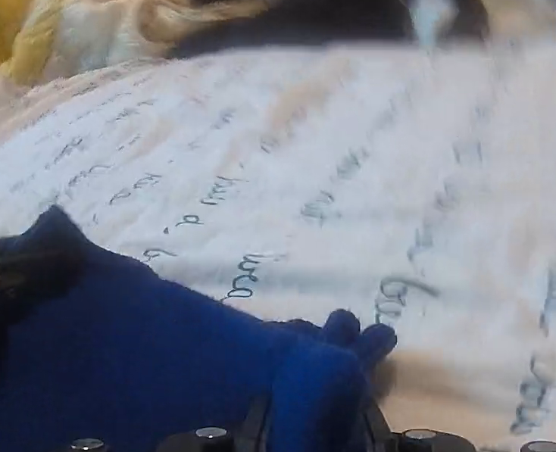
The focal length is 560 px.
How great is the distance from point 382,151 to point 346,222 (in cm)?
8.4

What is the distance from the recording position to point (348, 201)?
308 millimetres

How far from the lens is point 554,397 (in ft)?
0.539

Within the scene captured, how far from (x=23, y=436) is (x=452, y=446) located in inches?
5.03

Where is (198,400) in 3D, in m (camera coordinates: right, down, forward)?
(-0.023, 0.049, 0.153)

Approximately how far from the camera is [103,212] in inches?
13.98

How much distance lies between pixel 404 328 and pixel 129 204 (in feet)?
0.696

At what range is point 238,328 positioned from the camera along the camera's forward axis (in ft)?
0.540

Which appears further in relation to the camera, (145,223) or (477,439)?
(145,223)

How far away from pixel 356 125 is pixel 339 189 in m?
0.095

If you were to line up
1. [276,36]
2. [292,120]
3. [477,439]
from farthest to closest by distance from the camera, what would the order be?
[276,36], [292,120], [477,439]

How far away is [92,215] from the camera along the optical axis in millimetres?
356

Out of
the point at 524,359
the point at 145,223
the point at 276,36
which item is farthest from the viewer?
the point at 276,36

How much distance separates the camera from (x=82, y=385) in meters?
0.169

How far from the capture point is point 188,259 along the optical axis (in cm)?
28.6

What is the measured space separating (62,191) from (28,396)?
26.2 centimetres

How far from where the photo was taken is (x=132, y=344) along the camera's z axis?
17.7 cm

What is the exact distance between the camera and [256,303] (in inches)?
9.66

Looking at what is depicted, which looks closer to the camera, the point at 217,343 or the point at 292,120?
the point at 217,343

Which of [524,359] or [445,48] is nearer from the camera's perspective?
[524,359]

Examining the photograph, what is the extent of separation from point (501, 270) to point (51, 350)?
183mm

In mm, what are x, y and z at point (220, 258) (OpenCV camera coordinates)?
(-29, 16, 282)

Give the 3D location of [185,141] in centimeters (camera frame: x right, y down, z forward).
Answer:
(-7.2, -6.6, 43.4)
